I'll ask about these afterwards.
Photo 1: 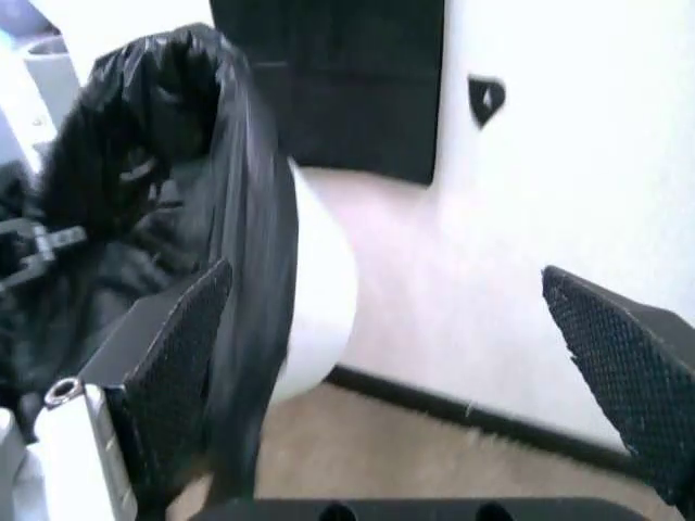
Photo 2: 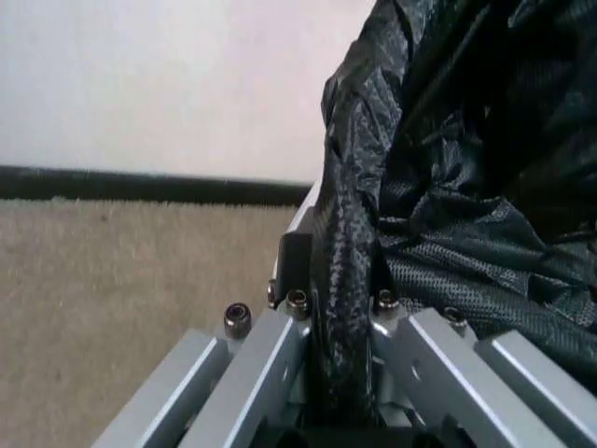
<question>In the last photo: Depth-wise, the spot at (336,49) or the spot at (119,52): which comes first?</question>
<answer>Of the spot at (336,49) and the spot at (119,52), the shallower in depth is the spot at (119,52).</answer>
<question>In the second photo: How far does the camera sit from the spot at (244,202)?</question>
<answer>Measured from the camera, the spot at (244,202) is 62.7cm away.</answer>
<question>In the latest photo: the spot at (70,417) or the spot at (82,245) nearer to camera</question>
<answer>Of the spot at (70,417) and the spot at (82,245), the one in front from the camera's view is the spot at (70,417).</answer>
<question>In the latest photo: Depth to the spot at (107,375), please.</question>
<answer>The camera sees the spot at (107,375) at a depth of 41.7cm.</answer>
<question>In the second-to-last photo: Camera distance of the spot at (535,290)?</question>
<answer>The distance between the lens and the spot at (535,290) is 53.8cm.</answer>
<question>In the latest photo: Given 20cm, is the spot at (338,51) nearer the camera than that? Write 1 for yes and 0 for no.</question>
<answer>0</answer>
